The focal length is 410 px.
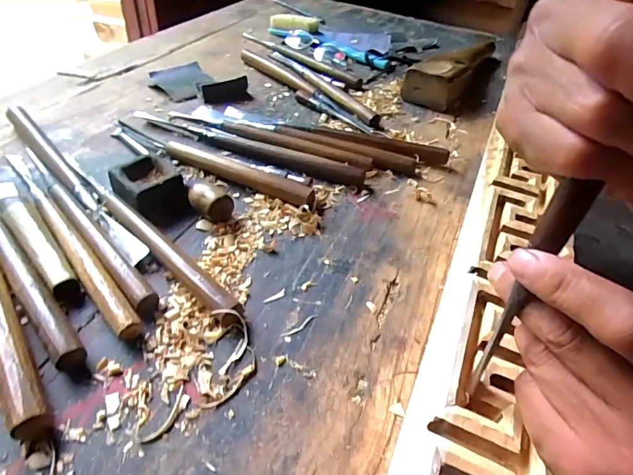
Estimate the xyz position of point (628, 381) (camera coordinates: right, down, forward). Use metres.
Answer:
(0.123, 0.057, 0.162)

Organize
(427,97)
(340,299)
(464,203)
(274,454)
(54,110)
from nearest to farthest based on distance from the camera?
(274,454) → (340,299) → (464,203) → (54,110) → (427,97)

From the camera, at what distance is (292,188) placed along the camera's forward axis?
1.213 ft

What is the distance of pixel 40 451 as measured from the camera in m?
0.211

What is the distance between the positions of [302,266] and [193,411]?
13.1 cm

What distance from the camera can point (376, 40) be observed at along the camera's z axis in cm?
70.6

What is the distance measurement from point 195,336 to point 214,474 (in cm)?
8.4

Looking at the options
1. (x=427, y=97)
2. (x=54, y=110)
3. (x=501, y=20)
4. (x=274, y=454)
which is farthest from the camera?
(x=501, y=20)

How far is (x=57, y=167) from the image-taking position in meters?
0.367

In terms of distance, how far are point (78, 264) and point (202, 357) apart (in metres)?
0.114

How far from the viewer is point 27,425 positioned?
20.8 centimetres

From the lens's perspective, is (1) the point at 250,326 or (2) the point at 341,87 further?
(2) the point at 341,87

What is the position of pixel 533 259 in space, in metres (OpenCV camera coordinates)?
(0.095, 0.010, 0.180)

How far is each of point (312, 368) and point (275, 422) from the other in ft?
0.130

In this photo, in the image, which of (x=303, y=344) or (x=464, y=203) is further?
(x=464, y=203)

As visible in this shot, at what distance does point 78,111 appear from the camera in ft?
1.527

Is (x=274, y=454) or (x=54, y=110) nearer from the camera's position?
(x=274, y=454)

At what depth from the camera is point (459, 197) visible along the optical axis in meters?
0.404

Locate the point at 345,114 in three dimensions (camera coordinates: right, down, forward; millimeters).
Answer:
(35, -151, 503)

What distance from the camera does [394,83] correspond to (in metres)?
0.596

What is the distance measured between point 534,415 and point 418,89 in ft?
1.453

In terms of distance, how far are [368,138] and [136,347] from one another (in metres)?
0.308

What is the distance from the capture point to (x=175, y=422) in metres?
0.228
